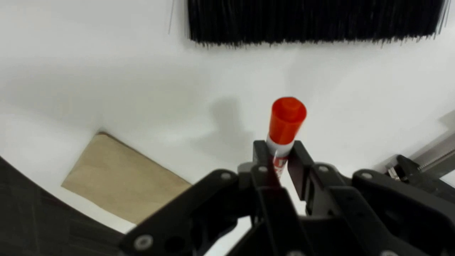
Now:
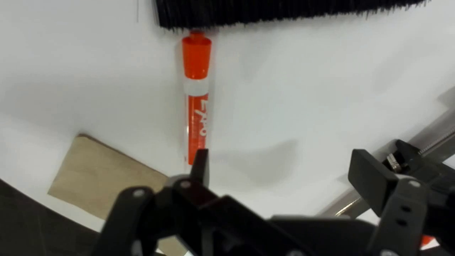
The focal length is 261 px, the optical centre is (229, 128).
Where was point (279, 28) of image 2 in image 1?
[298, 49]
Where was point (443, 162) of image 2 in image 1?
[440, 178]
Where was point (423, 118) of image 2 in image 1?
[424, 137]
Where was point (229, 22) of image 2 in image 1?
[256, 41]
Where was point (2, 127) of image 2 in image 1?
[25, 121]
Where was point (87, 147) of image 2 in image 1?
[105, 145]
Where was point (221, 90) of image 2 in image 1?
[240, 100]
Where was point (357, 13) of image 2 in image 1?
[373, 41]
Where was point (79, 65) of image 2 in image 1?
[107, 69]
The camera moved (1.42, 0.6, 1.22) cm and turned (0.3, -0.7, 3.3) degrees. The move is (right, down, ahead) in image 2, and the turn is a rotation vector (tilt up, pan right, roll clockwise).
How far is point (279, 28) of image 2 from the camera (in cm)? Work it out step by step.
Same point in image 1: (298, 49)
Lens distortion: small
With the camera's turn undone = (298, 49) rotated by (-0.3, 0.7, -3.3) degrees = (297, 46)
Disparity in x = 297 - 279 = 18 px
Pixels from centre = 297 - 229 = 68 px
Depth = (focal length * move right - pixels from centre * move ahead) / disparity = (261 * 1.42 - 68 * 1.22) / 18 = (370.62 - 82.96) / 18 = 287.66 / 18 = 16.0 cm
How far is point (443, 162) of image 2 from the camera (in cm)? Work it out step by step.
Same point in image 1: (440, 178)
Lens distortion: small
With the camera's turn undone = (440, 178) rotated by (-0.3, 0.7, -3.3) degrees = (448, 167)
Disparity in x = 448 - 443 = 5 px, too small to triangulate
Depth by eye: about 19.6 cm
